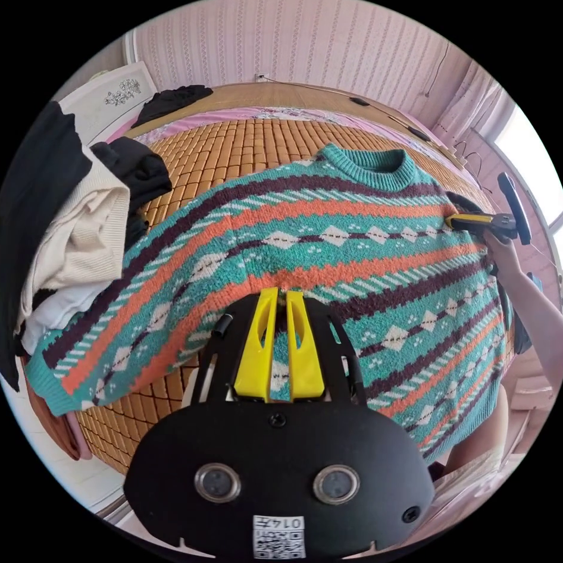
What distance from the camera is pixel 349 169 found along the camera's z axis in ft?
0.802

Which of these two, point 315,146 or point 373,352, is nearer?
point 373,352

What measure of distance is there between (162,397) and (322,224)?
304 millimetres

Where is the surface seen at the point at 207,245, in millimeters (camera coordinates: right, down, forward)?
(-84, -41, 177)

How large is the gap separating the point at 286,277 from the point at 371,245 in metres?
0.131

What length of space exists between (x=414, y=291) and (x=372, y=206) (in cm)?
14.7

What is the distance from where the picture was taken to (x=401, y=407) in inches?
5.52

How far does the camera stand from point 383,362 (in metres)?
0.159

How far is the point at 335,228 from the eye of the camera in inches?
8.32

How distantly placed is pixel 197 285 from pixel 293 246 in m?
0.116

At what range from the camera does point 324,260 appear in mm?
193

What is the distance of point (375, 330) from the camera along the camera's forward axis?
0.171 meters

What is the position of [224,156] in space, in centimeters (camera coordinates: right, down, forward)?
(-12.2, -26.4, 28.6)

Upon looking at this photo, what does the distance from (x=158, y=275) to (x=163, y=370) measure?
11.2 centimetres

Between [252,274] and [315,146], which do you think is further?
[315,146]

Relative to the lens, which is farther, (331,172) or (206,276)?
(331,172)

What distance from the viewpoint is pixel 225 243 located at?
0.181 meters

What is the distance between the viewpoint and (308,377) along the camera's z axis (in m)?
0.064

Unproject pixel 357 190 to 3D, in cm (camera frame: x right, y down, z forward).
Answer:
(12.7, -15.6, 24.2)

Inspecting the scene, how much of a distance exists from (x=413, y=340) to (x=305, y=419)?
213 mm

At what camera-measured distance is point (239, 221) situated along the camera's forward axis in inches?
7.74
